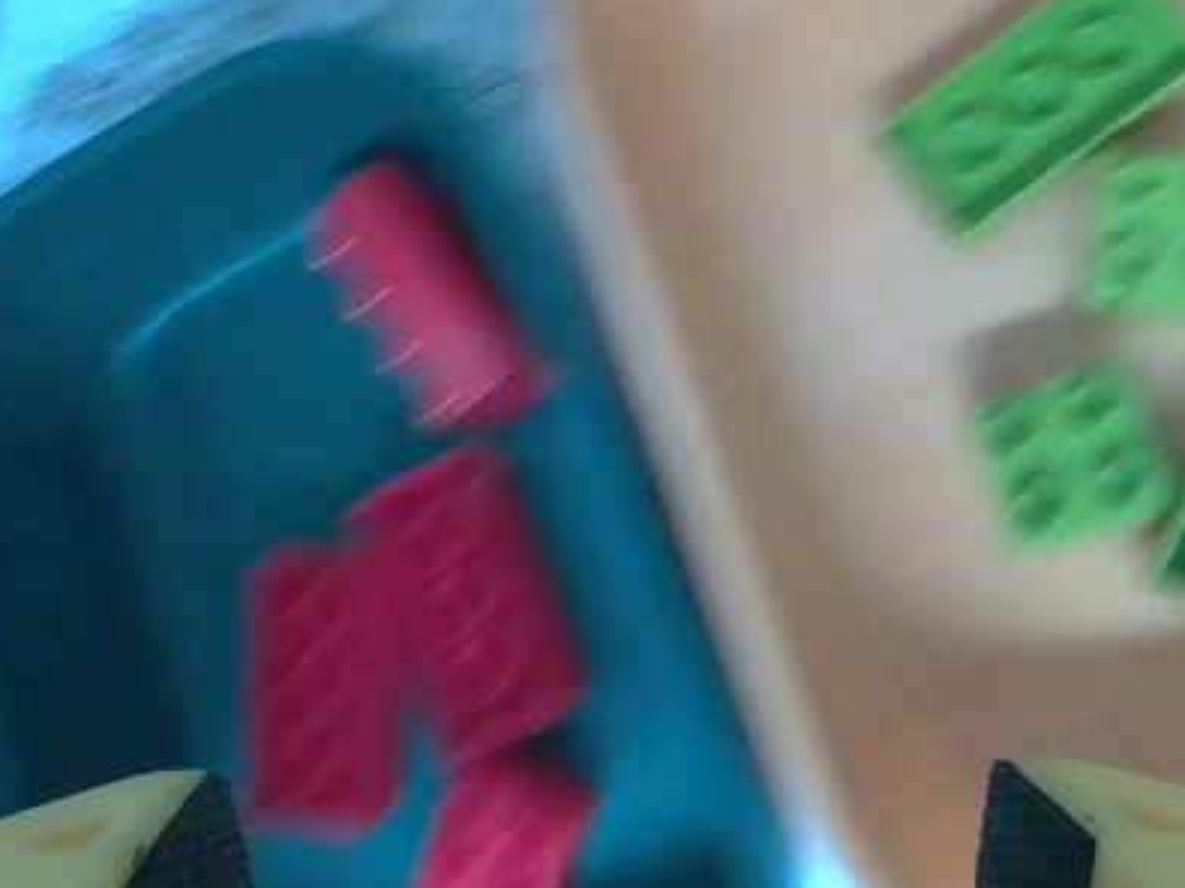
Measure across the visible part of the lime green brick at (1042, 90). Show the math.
Actual size ≈ 3.2 cm
Edge pixels: (1002, 36), (1088, 151)
Size in the image = sqrt((1088 - 1002)^2 + (151 - 36)^2) = 144 px
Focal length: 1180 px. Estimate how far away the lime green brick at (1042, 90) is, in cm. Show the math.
Distance = focal length * actual size / size in the image = 1180 * 3.2 / 144 = 26.2 cm
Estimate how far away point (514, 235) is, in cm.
24.7
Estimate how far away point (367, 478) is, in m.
0.305
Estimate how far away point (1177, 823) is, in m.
0.077
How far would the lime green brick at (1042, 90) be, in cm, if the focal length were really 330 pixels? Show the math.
Distance = focal length * actual size / size in the image = 330 * 3.2 / 144 = 7.3 cm
